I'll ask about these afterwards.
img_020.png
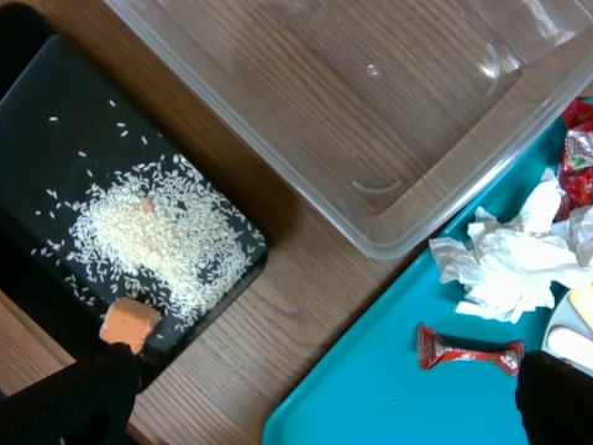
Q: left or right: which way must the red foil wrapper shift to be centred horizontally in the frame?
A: left
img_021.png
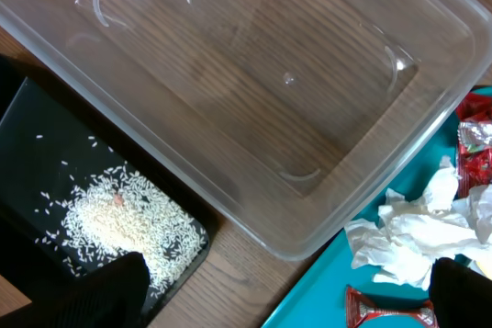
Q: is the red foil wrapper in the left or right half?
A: right
